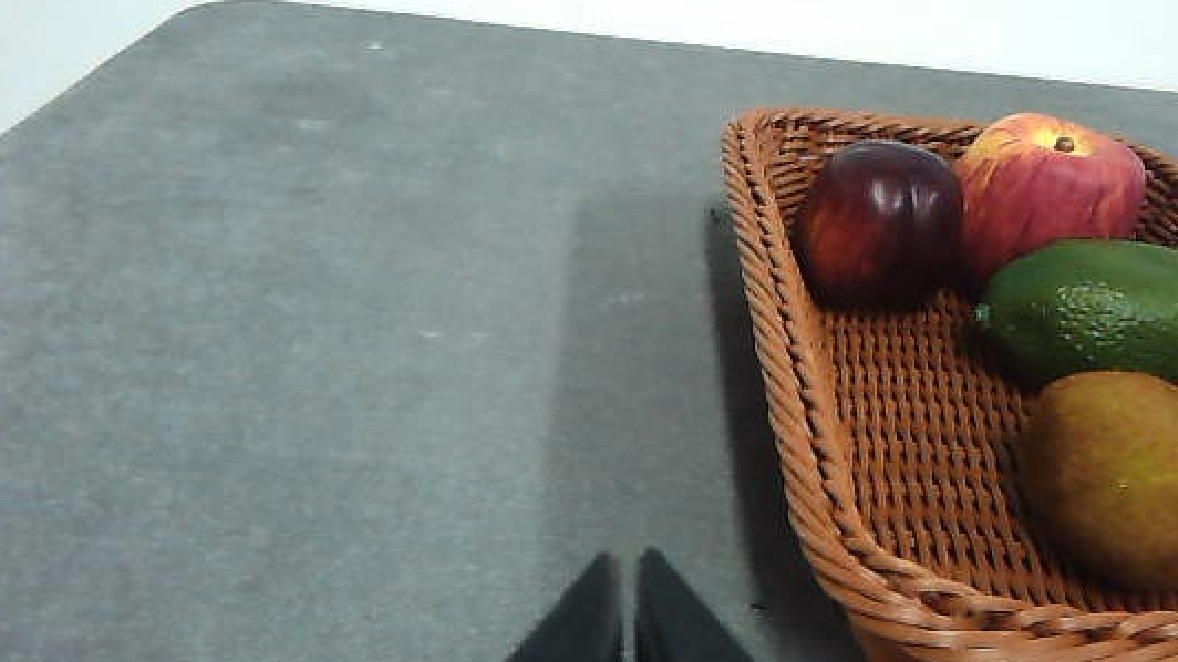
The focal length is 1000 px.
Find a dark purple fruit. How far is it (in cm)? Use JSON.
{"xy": [875, 222], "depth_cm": 36.6}
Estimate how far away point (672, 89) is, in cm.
62.6
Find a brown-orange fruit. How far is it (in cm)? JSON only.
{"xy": [1141, 479], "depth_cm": 25.5}
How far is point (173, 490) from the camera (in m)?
0.29
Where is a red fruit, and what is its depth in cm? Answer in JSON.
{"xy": [1048, 189], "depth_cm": 36.6}
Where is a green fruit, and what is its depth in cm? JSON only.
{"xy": [1103, 313], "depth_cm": 32.7}
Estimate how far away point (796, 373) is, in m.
0.27
